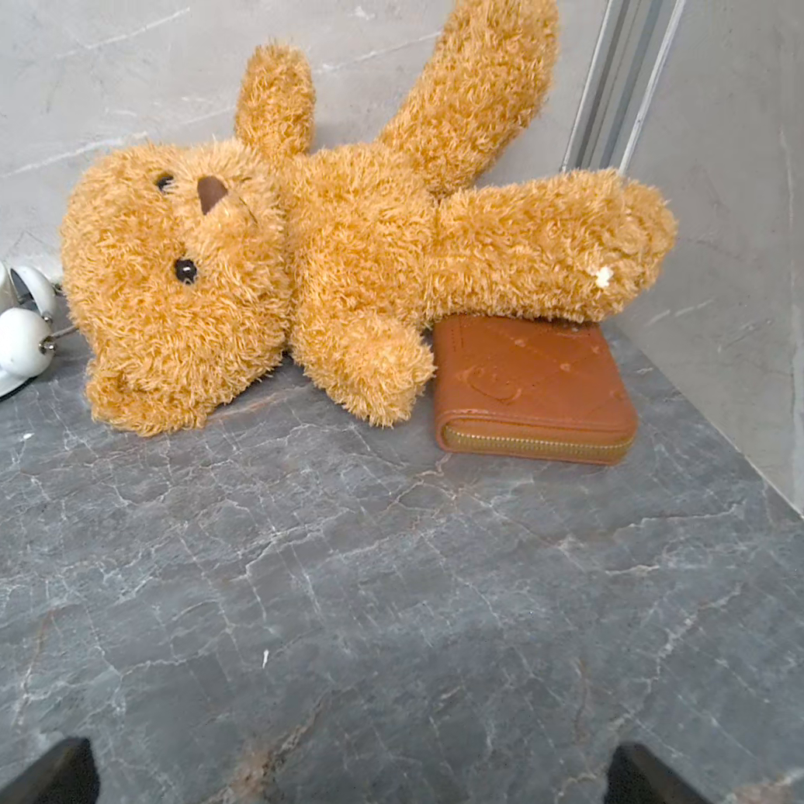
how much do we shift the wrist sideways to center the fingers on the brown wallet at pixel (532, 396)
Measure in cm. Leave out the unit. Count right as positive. 8.9
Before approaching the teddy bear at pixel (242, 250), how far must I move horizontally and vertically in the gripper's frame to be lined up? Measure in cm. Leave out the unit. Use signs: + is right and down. (-5.6, -6.3)
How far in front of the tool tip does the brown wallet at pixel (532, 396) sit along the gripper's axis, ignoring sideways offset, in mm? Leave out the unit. 197
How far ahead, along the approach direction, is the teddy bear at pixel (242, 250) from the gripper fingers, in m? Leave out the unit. 0.196
